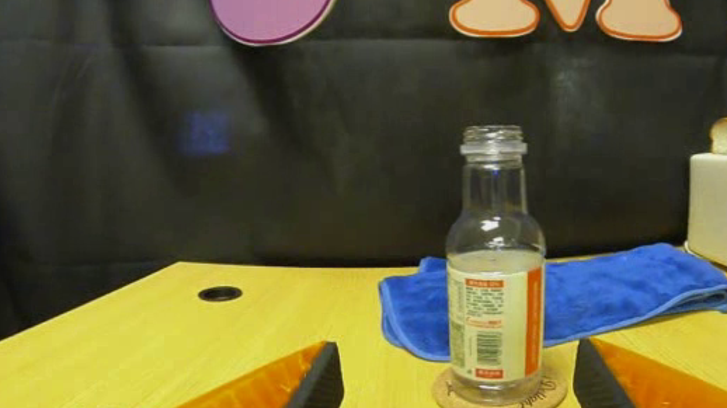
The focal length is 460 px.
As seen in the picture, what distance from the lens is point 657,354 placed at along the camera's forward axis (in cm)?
27.7

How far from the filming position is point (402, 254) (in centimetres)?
58.9

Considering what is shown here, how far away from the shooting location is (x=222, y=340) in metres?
0.389

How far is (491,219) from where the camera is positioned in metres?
0.233

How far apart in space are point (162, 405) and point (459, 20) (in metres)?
0.535

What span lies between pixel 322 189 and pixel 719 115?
0.574 metres

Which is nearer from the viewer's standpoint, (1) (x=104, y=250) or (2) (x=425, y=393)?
(2) (x=425, y=393)

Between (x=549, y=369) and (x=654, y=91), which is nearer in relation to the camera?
(x=549, y=369)

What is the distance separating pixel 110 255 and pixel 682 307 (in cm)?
73.9

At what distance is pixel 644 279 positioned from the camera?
37.2cm

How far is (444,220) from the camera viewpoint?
22.28 inches

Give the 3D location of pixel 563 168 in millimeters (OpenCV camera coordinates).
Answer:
(254, -48, 529)

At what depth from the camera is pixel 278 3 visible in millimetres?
496

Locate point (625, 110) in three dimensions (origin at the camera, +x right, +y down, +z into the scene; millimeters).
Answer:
(337, -134, 498)

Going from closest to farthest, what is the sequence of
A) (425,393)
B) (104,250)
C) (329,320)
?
(425,393) → (329,320) → (104,250)

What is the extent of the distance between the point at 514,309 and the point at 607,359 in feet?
0.369

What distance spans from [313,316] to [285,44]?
1.195ft

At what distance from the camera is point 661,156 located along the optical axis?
0.505 m

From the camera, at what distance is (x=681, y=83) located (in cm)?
47.7

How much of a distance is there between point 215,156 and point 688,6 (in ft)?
2.318

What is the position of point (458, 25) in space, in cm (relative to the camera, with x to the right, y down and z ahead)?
(10.8, -24.2, 48.8)

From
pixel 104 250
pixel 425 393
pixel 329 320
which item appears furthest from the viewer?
pixel 104 250

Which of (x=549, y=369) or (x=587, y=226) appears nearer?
(x=549, y=369)
